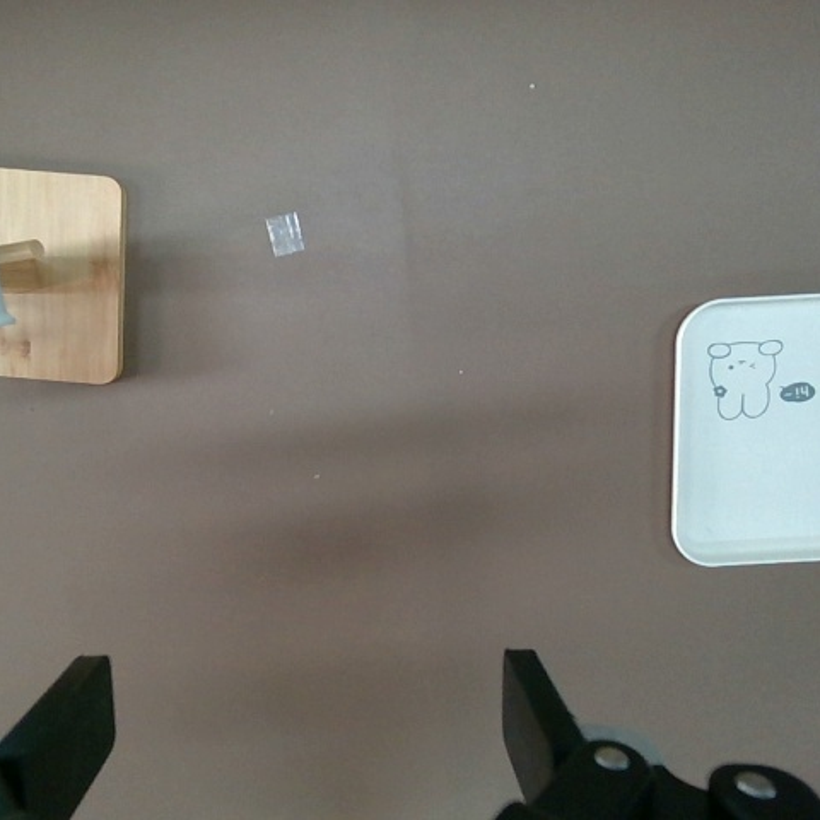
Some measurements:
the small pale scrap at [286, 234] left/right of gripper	left
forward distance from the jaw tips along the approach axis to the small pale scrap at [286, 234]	36.7 centimeters
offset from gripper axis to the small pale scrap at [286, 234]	left 4.3 centimeters / up 17.3 centimeters
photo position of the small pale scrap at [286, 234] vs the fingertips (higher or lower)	higher
